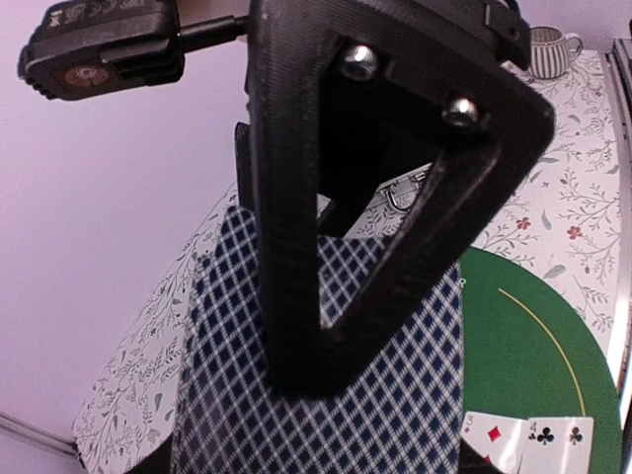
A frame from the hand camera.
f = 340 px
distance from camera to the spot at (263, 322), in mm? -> It's roughly 65 mm from the lens.
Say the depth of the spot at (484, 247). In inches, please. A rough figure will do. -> The depth is 14 in.
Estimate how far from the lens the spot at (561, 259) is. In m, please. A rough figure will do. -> The camera is 0.29 m from the spot at (561, 259).
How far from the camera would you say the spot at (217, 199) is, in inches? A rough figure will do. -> 28 in, roughly.
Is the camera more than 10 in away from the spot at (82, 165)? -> yes
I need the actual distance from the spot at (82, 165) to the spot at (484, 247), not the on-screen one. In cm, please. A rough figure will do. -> Approximately 62 cm.
